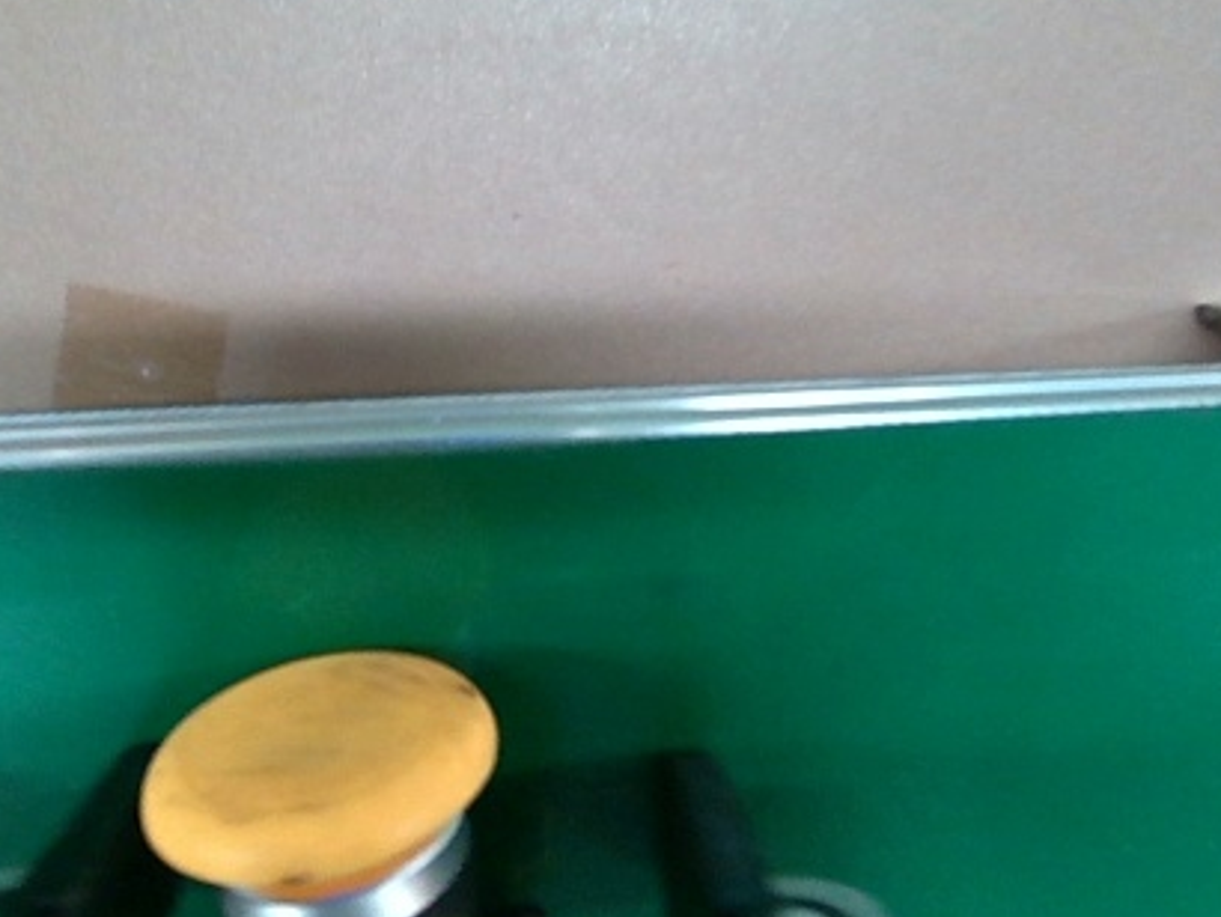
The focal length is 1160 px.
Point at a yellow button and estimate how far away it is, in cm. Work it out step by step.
Pixel: (323, 769)
Edge pixels: (146, 834), (493, 718)
Size in pixels = √((493 − 146)² + (834 − 718)²) = 366 px
Real size ≈ 3.8 cm
Depth = focal length × real size / size in pixels = 1160 × 3.8 / 366 = 12.0 cm
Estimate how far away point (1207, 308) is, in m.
0.206
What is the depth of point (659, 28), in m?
0.197
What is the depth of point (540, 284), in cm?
20.5
